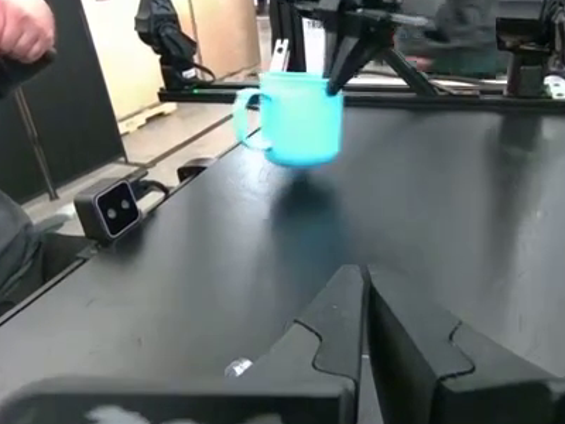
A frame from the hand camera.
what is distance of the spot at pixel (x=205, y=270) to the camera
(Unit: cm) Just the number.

37.9

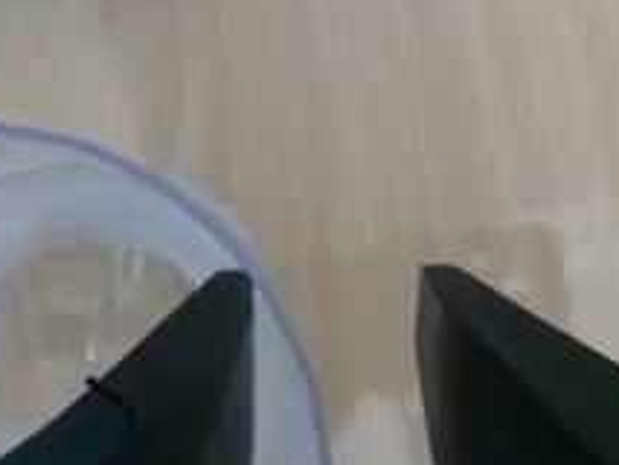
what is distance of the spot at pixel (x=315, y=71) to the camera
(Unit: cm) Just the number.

17.9

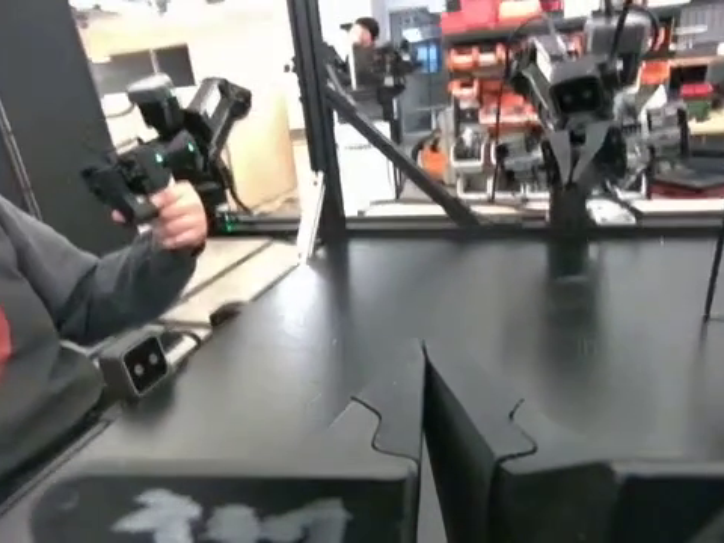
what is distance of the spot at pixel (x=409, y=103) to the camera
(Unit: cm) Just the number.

363.9

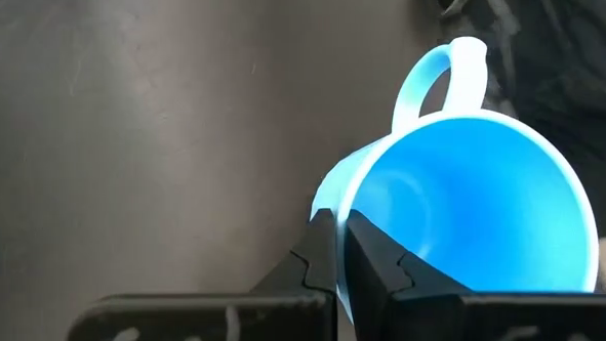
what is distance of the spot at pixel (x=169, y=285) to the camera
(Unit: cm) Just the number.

20.0

